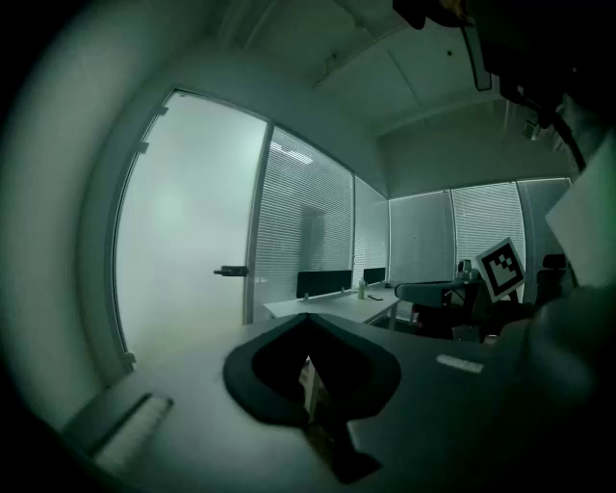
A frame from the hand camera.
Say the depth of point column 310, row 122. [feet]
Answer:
About 4.4 ft from the camera.
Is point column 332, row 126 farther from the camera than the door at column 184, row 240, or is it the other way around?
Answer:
It would be point column 332, row 126.
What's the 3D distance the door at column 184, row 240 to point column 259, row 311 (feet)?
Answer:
~2.3 ft
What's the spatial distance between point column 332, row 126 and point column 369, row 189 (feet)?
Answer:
Approximately 3.4 ft.
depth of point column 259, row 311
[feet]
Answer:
3.3 ft from the camera.
